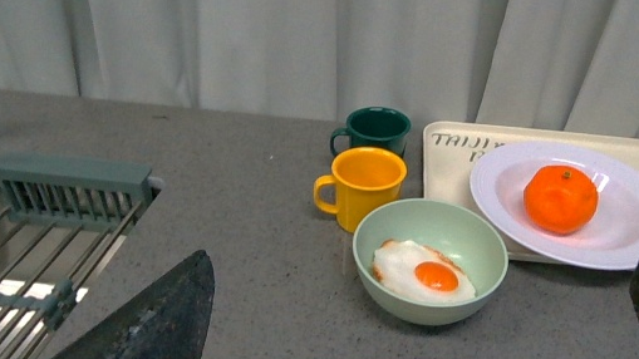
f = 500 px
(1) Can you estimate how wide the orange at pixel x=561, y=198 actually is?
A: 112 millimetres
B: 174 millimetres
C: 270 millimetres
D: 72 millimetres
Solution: D
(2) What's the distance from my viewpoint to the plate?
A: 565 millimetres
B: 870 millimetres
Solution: A
